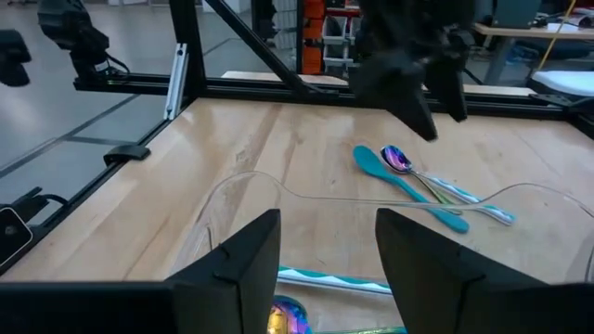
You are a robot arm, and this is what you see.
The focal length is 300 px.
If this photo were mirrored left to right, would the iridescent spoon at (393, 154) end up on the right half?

No.

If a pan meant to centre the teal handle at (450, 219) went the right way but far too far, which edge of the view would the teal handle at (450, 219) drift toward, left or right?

Left.

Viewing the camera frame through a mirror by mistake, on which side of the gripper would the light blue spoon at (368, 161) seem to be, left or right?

Left.

